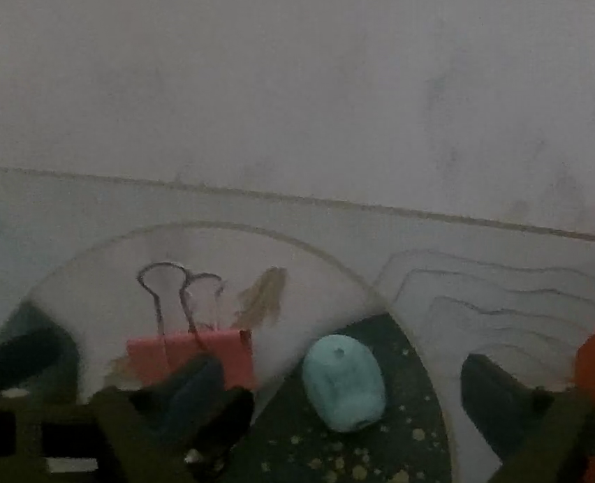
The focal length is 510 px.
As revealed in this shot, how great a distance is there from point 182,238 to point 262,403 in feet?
0.282

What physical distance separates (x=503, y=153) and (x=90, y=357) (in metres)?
0.212

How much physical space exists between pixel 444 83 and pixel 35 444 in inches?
10.05

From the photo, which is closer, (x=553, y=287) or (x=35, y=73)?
(x=553, y=287)

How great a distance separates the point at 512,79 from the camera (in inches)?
10.23

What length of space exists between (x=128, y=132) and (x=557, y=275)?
0.232m

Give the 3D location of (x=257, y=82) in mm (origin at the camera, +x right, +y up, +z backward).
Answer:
(-23, 89, -282)

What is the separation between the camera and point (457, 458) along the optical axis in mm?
168

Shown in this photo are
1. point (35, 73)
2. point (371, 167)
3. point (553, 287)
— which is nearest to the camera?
point (553, 287)

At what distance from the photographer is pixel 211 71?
0.963 feet

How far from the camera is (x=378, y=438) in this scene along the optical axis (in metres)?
0.177

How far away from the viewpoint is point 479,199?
22.3cm

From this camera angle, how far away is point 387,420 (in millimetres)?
180

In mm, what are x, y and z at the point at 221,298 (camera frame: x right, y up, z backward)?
(-32, -24, -216)

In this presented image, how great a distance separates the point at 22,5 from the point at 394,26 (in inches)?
13.38

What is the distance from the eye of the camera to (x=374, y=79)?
271 mm

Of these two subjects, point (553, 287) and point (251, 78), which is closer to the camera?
point (553, 287)

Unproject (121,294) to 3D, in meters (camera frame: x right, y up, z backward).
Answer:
(-0.080, -0.024, -0.225)

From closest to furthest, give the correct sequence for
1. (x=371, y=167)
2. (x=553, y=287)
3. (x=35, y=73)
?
(x=553, y=287) < (x=371, y=167) < (x=35, y=73)

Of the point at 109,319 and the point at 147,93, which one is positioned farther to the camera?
the point at 147,93

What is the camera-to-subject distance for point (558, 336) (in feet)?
0.608

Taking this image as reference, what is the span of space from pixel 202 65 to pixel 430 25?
140 millimetres

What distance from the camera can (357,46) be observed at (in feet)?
0.944
